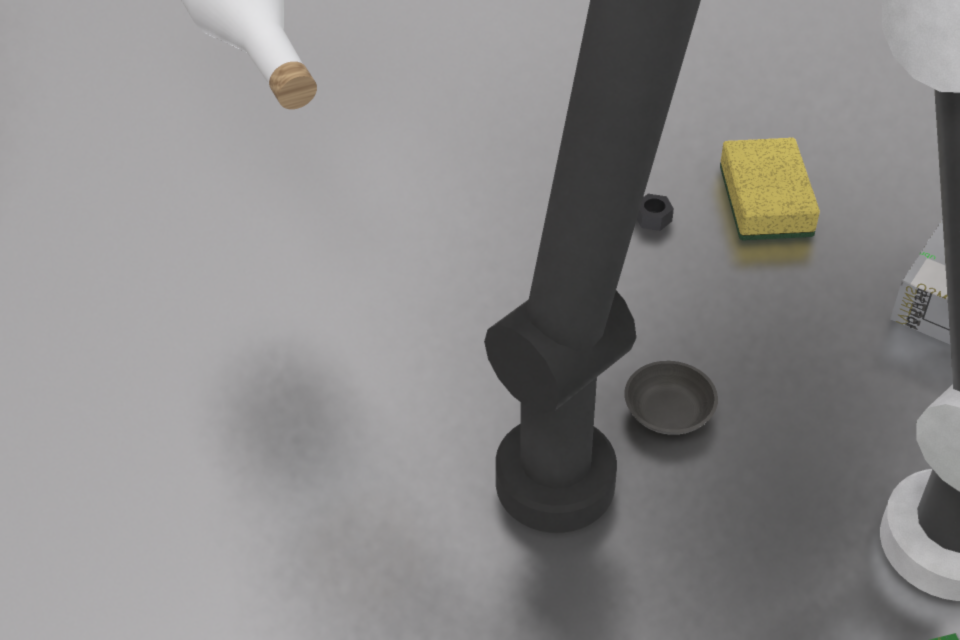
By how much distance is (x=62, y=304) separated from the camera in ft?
3.978

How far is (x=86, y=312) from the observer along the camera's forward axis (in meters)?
1.205

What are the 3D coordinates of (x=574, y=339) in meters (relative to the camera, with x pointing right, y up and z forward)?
(0.064, -0.013, 0.884)

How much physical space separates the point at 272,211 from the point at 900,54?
0.705m

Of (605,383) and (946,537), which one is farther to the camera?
(605,383)

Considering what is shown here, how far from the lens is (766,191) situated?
124.9 centimetres

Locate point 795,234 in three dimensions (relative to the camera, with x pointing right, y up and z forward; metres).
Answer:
(0.301, 0.082, 1.248)

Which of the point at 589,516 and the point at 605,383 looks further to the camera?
the point at 605,383

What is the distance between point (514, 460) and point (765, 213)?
37.3 centimetres

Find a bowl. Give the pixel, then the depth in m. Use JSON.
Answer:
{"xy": [671, 397], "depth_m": 1.116}

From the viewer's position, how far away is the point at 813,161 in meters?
1.328

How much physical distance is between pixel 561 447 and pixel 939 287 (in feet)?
1.282

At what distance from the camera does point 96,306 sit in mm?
1210

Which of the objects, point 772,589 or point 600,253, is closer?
point 600,253

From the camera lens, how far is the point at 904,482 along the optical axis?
3.327 ft

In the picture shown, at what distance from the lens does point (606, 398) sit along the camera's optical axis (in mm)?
1122

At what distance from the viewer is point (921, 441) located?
0.909 m

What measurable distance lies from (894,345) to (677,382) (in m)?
0.202
